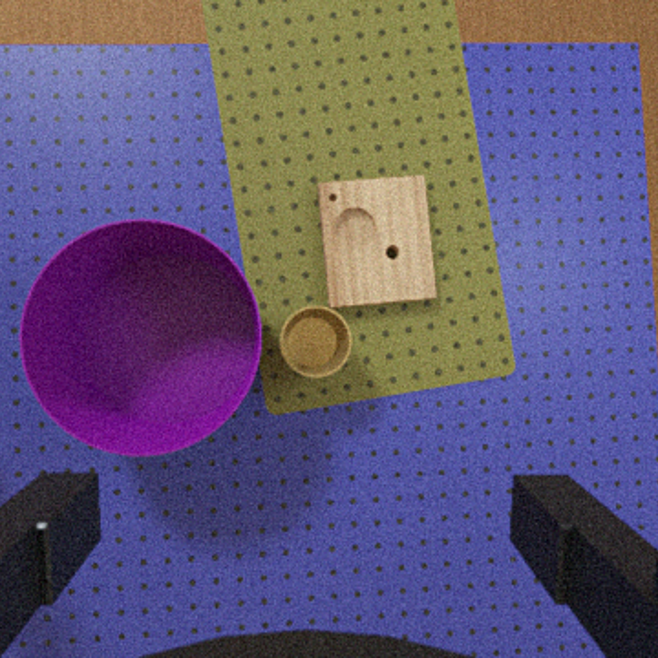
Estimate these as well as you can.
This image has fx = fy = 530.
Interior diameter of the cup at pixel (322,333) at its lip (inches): 2.1 inches
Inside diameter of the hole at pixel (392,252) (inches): 0.5 inches
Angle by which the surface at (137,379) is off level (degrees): 0°
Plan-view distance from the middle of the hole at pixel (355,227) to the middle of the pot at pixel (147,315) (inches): 7.4 inches
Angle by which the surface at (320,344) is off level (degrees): 0°
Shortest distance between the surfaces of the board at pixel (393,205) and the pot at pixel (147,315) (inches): 2.6 inches
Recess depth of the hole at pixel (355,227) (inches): 0.3 inches
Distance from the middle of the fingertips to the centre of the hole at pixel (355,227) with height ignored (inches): 5.9 inches
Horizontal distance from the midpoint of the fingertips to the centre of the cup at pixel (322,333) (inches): 1.7 inches
